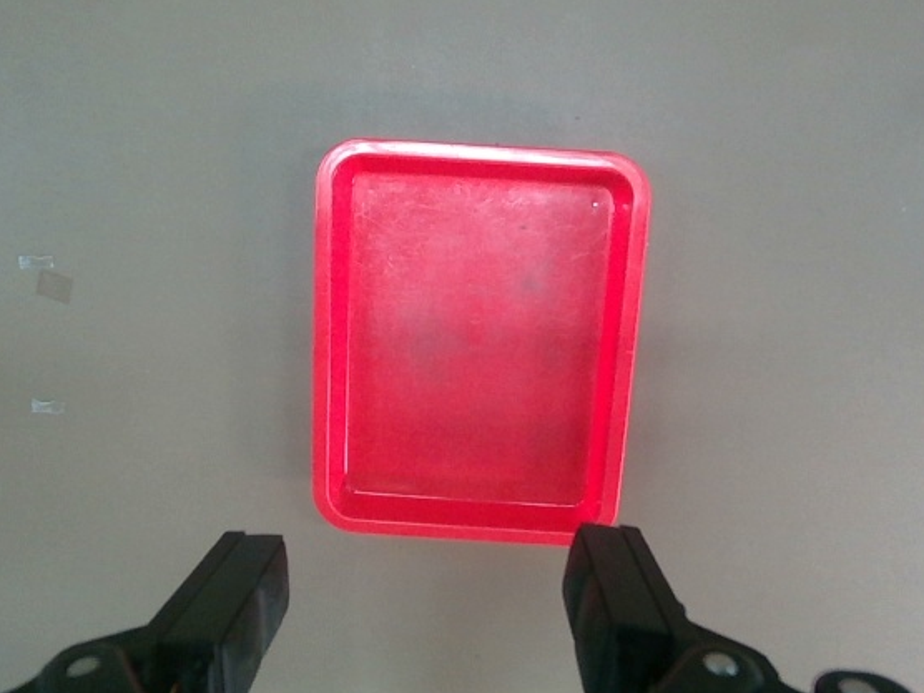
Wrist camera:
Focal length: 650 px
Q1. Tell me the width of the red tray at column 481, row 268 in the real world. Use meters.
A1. Approx. 0.263 m

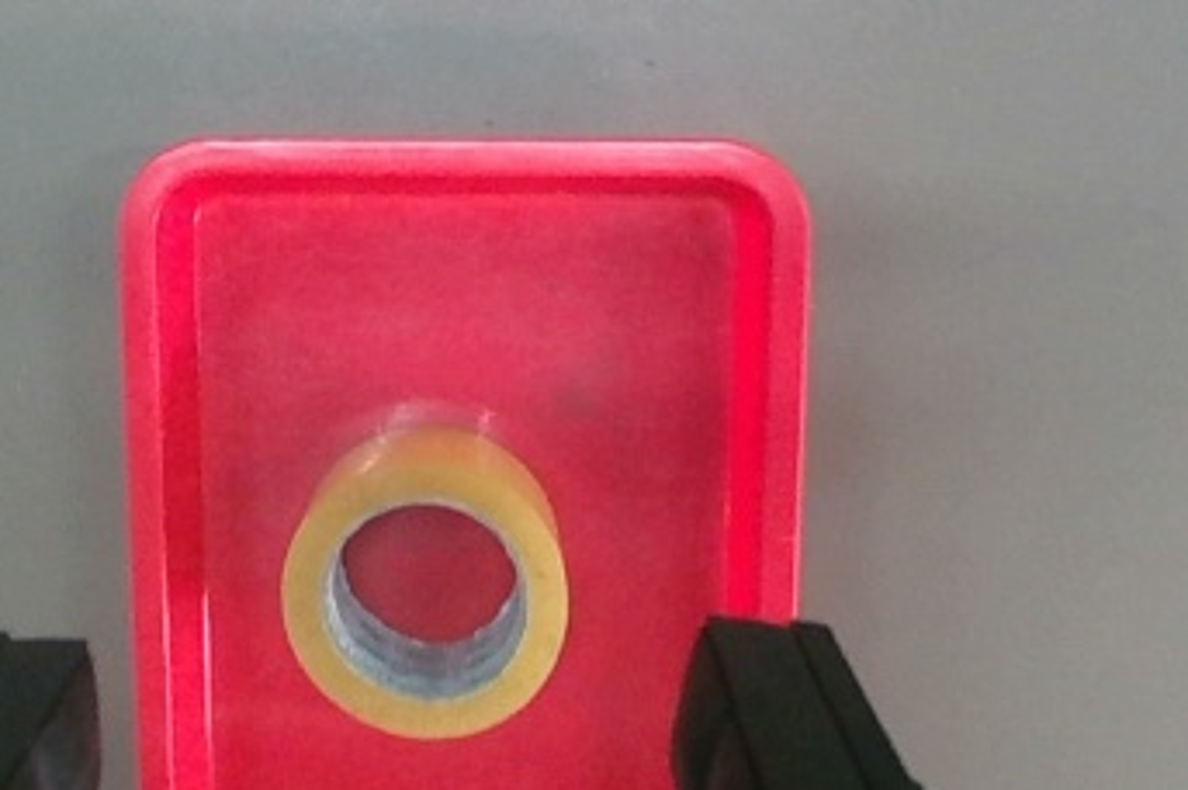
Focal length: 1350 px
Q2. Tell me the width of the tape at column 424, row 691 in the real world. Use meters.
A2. Approx. 0.109 m

